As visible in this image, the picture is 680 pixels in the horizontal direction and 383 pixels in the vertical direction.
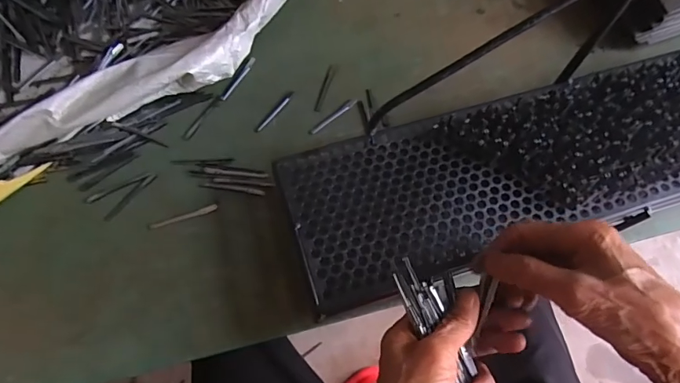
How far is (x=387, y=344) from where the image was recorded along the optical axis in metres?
0.30

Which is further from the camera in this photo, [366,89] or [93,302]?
[366,89]

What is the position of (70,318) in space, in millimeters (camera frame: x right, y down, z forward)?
(-250, 117, 405)

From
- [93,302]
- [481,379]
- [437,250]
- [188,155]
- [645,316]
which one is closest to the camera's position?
[645,316]

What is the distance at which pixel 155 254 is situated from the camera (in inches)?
16.98

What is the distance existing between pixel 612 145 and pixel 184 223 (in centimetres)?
41.0

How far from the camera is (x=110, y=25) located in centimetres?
52.2

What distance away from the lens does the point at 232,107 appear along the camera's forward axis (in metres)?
0.50

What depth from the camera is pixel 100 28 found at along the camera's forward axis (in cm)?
52.1

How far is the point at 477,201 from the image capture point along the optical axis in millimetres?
388

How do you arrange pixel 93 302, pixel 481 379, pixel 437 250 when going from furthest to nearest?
pixel 93 302, pixel 437 250, pixel 481 379

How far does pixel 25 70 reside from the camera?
1.640 feet

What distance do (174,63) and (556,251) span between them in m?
0.38

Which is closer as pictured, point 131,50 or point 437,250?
point 437,250

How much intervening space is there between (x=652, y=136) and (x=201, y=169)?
0.43 metres

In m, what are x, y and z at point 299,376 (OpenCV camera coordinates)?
(-0.047, 0.215, 0.508)

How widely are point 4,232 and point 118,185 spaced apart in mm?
111

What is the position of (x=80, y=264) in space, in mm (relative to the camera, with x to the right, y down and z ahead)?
(-252, 71, 425)

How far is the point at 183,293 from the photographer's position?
1.364ft

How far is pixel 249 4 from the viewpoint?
0.47 metres

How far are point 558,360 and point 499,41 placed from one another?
0.35 meters

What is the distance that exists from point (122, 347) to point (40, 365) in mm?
70

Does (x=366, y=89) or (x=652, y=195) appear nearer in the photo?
(x=652, y=195)
